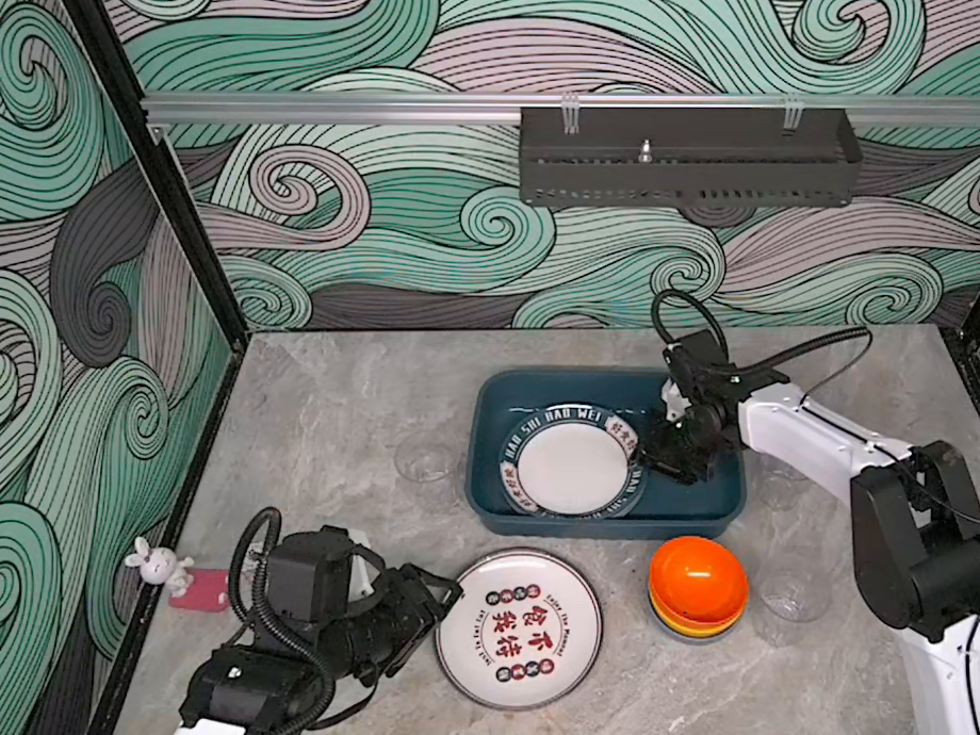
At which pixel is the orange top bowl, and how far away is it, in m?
(696, 581), 0.917 m
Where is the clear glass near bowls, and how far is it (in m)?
(793, 599), 0.939 m
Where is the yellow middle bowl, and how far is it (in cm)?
(675, 625), 86.7 cm
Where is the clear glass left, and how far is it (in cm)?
(421, 456), 104.8 cm
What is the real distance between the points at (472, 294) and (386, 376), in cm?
19.0
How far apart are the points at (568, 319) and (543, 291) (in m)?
0.069
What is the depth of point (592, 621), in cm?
91.1
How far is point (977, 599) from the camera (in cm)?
60.2
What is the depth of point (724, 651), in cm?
91.1
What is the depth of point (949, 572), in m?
0.591
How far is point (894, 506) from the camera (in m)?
0.584
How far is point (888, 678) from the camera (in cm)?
88.9
